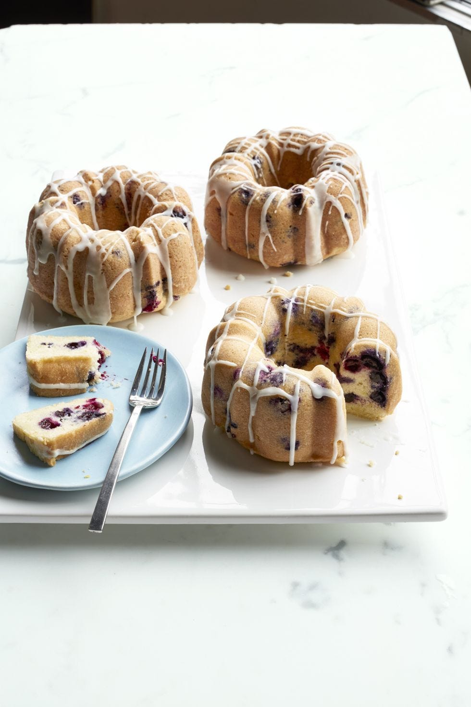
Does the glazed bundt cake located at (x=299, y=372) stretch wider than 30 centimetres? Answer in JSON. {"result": false}
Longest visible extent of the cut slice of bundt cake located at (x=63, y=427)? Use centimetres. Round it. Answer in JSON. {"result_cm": 7}
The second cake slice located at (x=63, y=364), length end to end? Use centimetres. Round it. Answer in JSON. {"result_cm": 6}
